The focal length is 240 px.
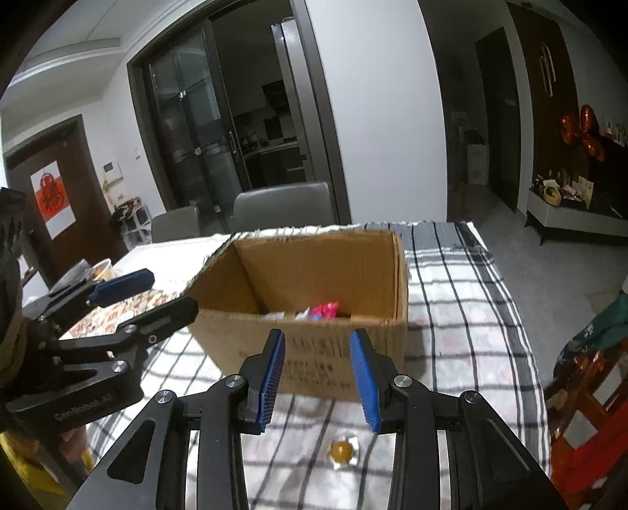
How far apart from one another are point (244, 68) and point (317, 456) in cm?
415.9

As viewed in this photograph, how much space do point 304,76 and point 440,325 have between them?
1467 millimetres

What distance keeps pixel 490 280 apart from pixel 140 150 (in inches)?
94.26

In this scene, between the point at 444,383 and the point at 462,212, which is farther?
the point at 462,212

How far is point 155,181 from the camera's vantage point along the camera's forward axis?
163.1 centimetres

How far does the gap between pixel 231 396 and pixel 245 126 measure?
4.199m

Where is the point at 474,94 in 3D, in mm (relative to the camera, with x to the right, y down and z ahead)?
(2085, -2341, 2050)

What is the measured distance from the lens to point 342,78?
3.169 feet

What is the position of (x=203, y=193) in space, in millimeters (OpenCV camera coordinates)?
(-929, -633, 1756)

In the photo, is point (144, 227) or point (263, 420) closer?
point (263, 420)

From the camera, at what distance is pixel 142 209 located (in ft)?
5.887

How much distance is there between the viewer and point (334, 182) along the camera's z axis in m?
1.360

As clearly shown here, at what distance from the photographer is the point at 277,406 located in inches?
10.75

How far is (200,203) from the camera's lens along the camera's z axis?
182.4 cm

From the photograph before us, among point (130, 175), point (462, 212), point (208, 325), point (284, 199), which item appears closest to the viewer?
point (208, 325)

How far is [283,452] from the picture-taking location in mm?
219

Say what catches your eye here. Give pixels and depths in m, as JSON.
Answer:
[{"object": "small amber wrapped sweet", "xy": [342, 452], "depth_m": 0.201}]

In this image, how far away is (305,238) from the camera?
1.006ft
